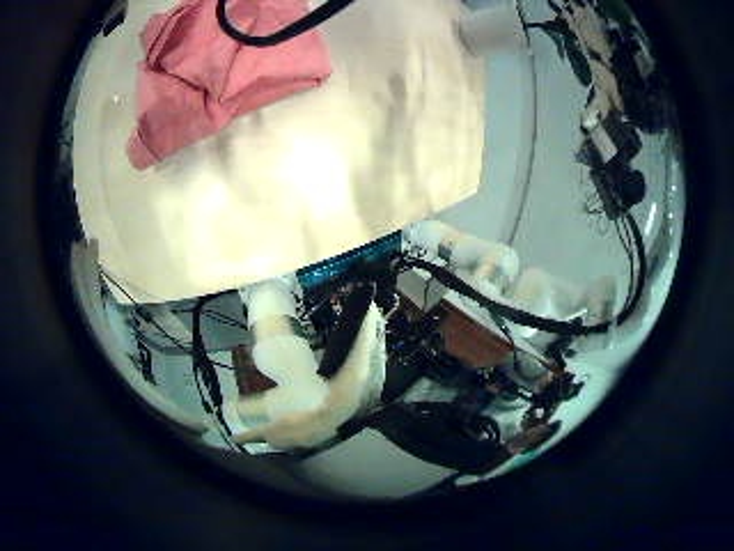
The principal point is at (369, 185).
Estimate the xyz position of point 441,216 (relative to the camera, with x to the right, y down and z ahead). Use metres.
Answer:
(0.603, 0.260, 1.386)

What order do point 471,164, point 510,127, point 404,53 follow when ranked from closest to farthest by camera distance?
1. point 404,53
2. point 471,164
3. point 510,127

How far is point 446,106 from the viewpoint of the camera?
0.43m

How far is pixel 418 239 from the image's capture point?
490 mm

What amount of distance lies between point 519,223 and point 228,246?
53.35 inches

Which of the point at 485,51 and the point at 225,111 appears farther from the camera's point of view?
the point at 485,51

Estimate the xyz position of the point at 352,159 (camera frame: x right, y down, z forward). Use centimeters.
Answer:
(-3.2, -4.8, 31.5)

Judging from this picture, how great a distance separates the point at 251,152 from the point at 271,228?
127mm

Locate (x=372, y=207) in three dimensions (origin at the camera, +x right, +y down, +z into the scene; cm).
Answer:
(0.6, 4.7, 37.1)

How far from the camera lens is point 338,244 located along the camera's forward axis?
34.4cm

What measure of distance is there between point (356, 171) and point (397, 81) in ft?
0.68

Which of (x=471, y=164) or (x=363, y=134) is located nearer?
(x=363, y=134)

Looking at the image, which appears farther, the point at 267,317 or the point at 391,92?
the point at 391,92

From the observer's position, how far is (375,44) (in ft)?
0.91

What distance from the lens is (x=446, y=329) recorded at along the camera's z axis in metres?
1.13

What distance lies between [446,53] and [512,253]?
54.3 centimetres

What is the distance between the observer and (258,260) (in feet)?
0.84

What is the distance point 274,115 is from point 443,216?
4.659 ft

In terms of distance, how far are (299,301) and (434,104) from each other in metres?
0.61

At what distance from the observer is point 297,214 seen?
0.923ft

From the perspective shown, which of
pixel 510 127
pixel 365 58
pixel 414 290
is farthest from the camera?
pixel 414 290

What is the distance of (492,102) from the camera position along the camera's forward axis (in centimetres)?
85.6

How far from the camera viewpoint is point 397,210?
41.6cm
